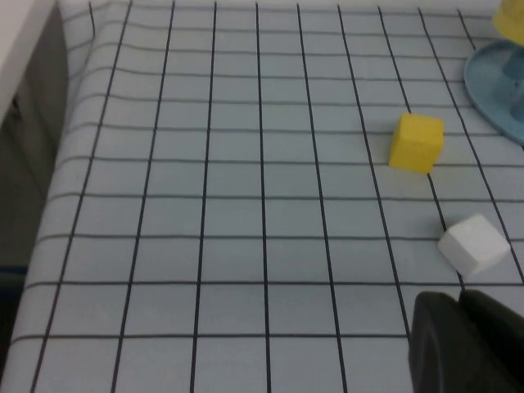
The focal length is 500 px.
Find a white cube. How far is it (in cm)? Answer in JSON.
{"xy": [472, 245], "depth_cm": 38.5}
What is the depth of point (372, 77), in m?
0.56
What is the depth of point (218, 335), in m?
0.36
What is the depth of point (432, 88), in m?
0.56
